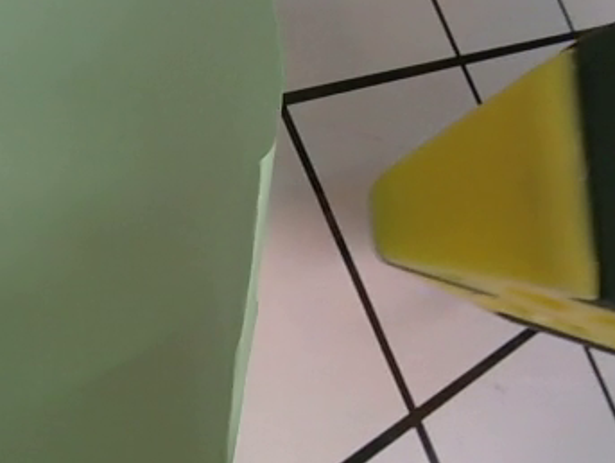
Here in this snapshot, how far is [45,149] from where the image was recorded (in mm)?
140

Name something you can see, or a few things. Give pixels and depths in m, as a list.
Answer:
- paper (34, 194): 0.137 m

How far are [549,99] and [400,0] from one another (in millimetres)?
174

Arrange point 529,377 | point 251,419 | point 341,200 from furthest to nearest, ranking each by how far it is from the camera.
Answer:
point 529,377 > point 341,200 > point 251,419

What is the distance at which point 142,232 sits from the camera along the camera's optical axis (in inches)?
5.31

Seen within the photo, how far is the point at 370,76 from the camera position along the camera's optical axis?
0.797ft

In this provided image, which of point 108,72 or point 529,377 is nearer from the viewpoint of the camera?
point 108,72

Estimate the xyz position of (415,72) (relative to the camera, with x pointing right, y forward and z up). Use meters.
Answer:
(0.037, 0.261, 0.056)

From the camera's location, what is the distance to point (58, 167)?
0.455ft

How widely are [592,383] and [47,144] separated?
0.220m

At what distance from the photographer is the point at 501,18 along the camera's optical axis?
31.1cm

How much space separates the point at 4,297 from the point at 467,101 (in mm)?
196

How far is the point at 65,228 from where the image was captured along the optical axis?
0.136 metres

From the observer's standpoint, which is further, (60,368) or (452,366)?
(452,366)

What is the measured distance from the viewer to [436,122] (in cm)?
25.9

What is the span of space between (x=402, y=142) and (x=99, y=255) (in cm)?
13.4

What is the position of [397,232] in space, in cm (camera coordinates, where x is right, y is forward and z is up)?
(1.5, 12.5, 0.0)

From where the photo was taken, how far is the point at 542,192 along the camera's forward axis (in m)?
0.106
